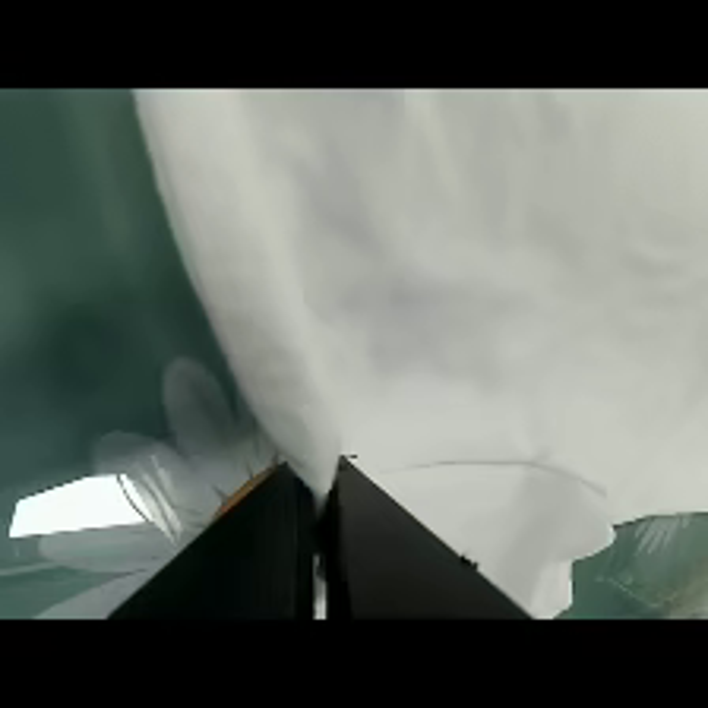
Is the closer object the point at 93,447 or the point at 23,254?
the point at 23,254

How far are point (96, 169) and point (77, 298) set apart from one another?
2.3 cm

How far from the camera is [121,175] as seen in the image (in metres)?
0.128

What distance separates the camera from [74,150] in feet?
0.397

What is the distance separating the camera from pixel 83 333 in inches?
5.32

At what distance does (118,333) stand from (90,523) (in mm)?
41

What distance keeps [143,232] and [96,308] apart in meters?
0.016

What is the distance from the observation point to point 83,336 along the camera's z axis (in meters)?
0.135

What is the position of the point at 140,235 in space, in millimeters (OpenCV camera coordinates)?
(-33, -23, 134)

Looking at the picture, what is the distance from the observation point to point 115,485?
0.501 ft

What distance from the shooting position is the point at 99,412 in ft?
0.471

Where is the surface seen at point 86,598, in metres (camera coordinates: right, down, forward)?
(-0.052, 0.050, 0.161)

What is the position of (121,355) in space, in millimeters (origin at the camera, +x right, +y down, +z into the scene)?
(-39, -2, 142)

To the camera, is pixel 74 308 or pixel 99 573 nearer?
pixel 74 308

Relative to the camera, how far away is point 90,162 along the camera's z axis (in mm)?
123

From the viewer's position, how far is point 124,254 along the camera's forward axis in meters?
0.134

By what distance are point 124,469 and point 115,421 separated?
1.2 centimetres

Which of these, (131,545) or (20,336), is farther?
(131,545)

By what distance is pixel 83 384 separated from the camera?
0.139m

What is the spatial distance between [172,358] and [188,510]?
3.8 cm
